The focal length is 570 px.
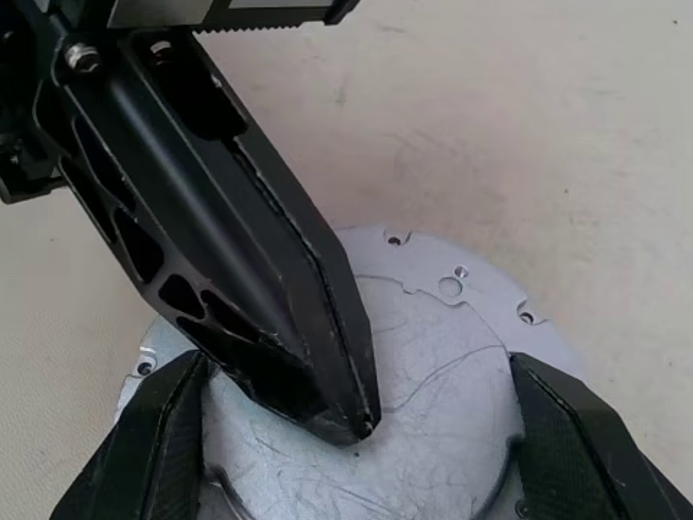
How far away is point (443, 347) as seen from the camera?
10.5 centimetres

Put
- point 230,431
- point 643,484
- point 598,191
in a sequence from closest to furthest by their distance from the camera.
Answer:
1. point 643,484
2. point 230,431
3. point 598,191

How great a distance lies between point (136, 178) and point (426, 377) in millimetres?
59

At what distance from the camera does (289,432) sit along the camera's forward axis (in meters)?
0.092

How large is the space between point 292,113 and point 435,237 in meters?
0.082

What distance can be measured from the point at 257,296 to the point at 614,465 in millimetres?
53

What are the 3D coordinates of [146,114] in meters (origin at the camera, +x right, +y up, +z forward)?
(-0.031, 0.022, 0.086)

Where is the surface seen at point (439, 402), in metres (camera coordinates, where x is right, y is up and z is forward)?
(0.016, -0.025, 0.098)

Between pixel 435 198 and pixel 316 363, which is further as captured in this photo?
pixel 435 198

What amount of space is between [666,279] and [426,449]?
9.7 centimetres

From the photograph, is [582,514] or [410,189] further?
[410,189]

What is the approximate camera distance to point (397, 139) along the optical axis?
0.580ft

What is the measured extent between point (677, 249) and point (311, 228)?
118mm

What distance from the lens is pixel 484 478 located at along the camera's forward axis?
9.2 centimetres

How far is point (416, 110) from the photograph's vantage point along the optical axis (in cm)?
18.4

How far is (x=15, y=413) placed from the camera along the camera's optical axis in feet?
0.401

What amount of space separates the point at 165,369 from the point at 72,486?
0.089 feet

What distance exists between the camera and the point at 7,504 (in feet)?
0.365

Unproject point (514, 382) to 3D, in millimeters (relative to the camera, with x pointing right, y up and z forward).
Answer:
(30, -22, 102)

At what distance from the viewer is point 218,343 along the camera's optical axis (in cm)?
9.0

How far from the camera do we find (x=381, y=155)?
17.3cm

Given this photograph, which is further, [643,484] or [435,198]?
[435,198]

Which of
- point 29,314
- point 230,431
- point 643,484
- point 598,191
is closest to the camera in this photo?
point 643,484
